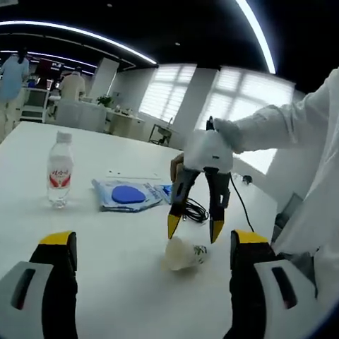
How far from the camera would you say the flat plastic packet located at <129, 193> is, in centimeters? 43.6 centimeters
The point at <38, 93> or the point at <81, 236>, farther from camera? The point at <38, 93>
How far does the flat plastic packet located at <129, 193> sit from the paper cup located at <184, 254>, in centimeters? 25.8 centimeters
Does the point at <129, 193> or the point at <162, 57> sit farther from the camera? The point at <162, 57>
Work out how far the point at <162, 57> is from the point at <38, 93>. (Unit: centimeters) 395.6 centimeters
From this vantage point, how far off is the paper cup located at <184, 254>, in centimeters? 24.7 centimeters
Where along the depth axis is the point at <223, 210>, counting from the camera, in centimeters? 24.4 centimeters
